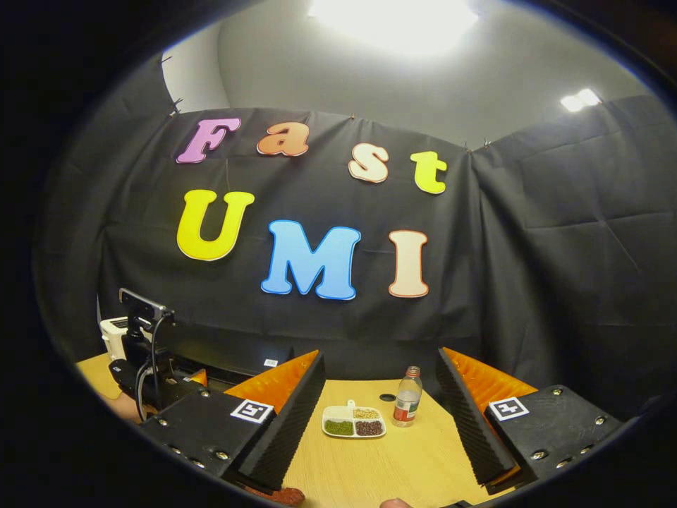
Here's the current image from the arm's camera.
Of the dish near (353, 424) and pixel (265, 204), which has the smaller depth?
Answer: The dish near (353, 424)
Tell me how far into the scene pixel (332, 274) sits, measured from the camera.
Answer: 78.8 centimetres
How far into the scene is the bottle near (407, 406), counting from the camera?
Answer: 38.5 centimetres
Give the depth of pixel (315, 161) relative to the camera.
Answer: 88.3 centimetres
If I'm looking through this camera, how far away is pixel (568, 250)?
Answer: 46.4 centimetres
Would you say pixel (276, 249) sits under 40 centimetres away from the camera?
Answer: Nope
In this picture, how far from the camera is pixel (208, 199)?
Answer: 80.1 centimetres
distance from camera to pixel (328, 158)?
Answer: 89.6 centimetres
